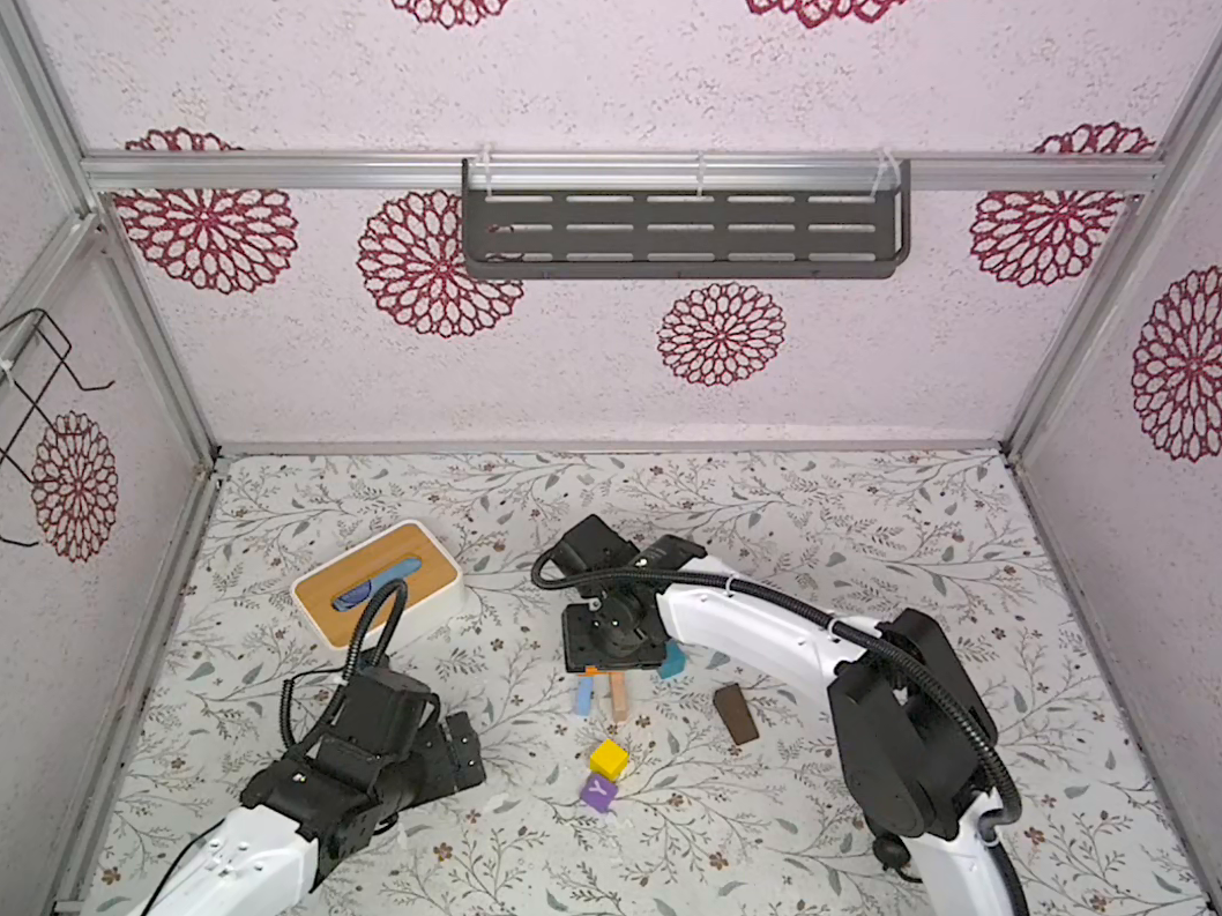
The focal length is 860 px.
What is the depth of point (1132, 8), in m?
0.840
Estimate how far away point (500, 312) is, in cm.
111.3
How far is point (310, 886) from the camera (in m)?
0.594
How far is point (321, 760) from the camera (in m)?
0.659
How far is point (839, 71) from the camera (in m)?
0.889
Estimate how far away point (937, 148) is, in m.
0.951
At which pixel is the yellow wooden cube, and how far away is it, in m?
(610, 761), 0.921 m
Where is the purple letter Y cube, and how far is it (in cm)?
(597, 791), 90.3 cm
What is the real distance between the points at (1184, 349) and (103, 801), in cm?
129.0
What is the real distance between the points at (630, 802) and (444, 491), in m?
0.506
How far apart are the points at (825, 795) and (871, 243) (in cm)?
60.6
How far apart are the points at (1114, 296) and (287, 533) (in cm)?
109.2
